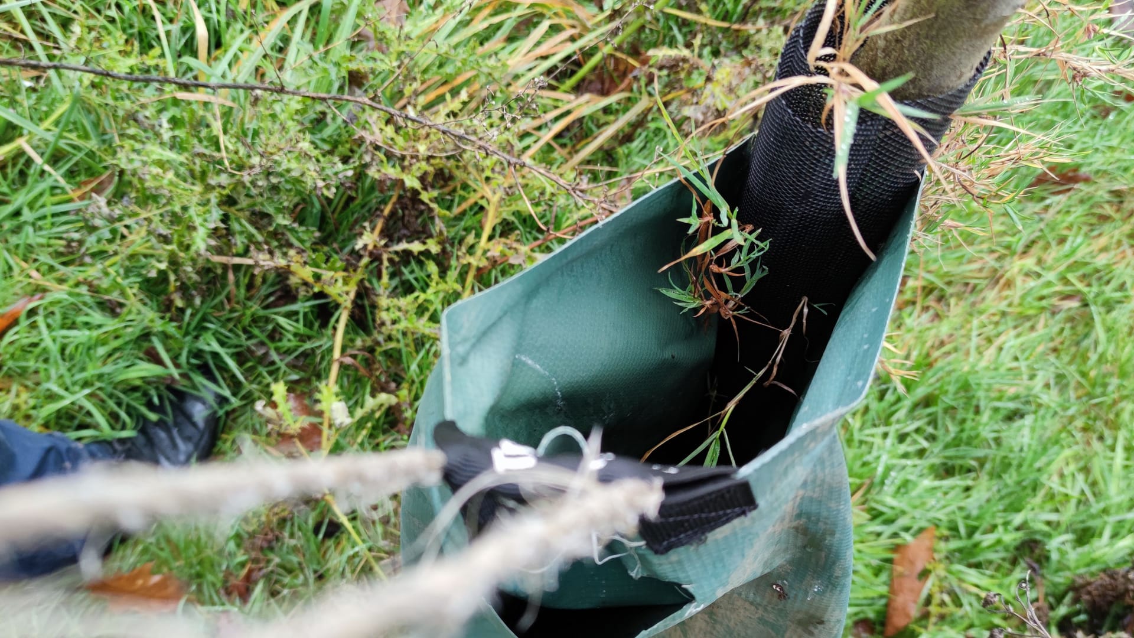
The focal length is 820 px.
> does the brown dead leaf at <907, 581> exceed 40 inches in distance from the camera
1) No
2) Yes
1) No
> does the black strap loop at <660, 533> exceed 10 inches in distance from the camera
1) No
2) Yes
2) Yes
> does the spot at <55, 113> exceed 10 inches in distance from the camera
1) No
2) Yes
2) Yes
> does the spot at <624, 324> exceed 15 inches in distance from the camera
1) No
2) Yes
2) Yes
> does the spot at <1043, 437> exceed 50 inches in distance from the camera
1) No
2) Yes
1) No
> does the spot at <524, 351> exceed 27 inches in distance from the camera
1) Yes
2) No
2) No
